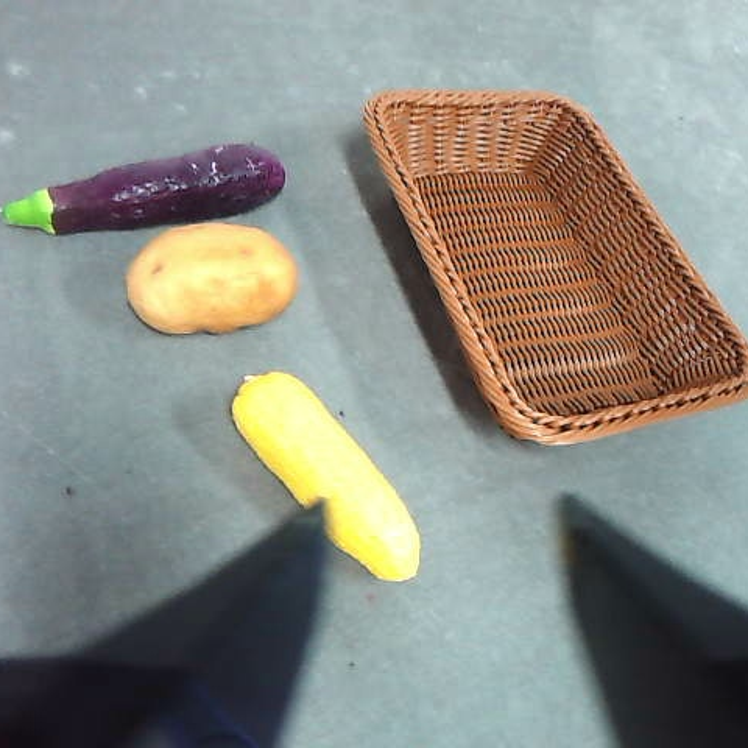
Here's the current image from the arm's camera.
**Question:** With pixel x increasing to the right, is the image centre's x minus the purple eggplant's x-coordinate negative or positive?
**Answer:** positive

**Question:** Suppose the right arm holds the potato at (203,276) and the left arm holds the woven basket at (594,334), each across its width. Which arm has its fingers closer together, left arm or right arm?
**Answer:** right arm

**Question:** Taking max over x of the image's centre point and the purple eggplant, which would be picked, the centre or the object?
**Answer:** the centre

**Question:** Moving sideways, through which edge could the potato leave the frame after the shorter trip: left or right?
**Answer:** left

**Question:** If a gripper is opened to exactly fit the potato and then used on the woven basket at (594,334), would the opening be too wide or too narrow?
**Answer:** too narrow

